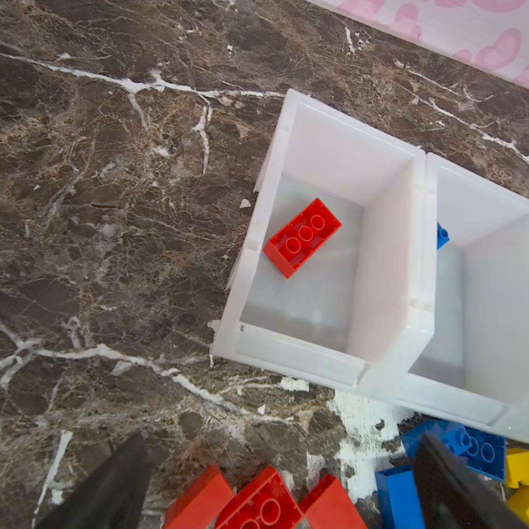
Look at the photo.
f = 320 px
For the fingers to point right at the blue lego near (399,500), the wrist-cam view says move down.
The sideways correction needed to align the end effector with the blue lego near (399,500) is nine centimetres right.
The lateral correction needed for the red lego near (292,247) is to the right.
The blue lego near (399,500) lies ahead of the gripper tips, along the gripper axis, by seven centimetres.
Along the tool axis, the red lego near (292,247) sits beyond the tool tip by eighteen centimetres.
